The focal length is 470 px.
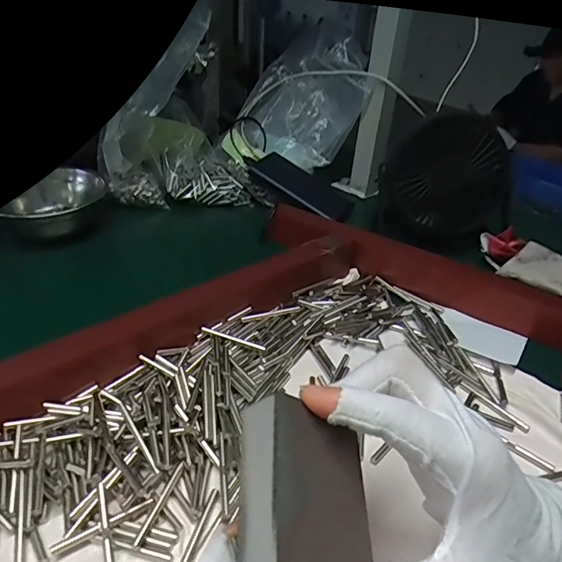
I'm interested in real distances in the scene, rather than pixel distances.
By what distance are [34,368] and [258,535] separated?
0.218 m

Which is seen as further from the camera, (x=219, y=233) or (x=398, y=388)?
(x=219, y=233)

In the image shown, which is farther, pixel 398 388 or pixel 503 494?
pixel 398 388

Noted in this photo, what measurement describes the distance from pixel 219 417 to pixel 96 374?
9.5 centimetres

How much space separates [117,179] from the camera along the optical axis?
0.559m

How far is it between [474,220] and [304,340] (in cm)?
26.0

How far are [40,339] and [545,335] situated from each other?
0.493 meters

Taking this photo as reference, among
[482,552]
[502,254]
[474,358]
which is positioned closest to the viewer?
[482,552]

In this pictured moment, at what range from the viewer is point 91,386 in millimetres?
326

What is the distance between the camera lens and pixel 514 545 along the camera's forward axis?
180mm

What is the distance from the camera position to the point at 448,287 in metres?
0.432

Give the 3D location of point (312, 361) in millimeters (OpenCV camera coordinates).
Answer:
(25, 64, 371)

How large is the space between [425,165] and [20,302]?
1.514ft

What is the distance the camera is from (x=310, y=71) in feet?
1.998

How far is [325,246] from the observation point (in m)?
0.443

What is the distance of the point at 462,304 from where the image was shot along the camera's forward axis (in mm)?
429

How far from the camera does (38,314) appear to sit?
1.659 feet

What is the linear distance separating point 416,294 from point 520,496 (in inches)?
11.10

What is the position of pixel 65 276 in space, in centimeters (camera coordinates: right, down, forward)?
(-24.5, -0.5, 53.1)

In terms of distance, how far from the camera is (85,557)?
24.4cm

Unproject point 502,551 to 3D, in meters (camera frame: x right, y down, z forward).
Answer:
(0.084, 0.103, 0.178)

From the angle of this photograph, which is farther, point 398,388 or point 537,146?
point 537,146

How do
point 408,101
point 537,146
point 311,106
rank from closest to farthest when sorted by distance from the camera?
point 408,101
point 311,106
point 537,146
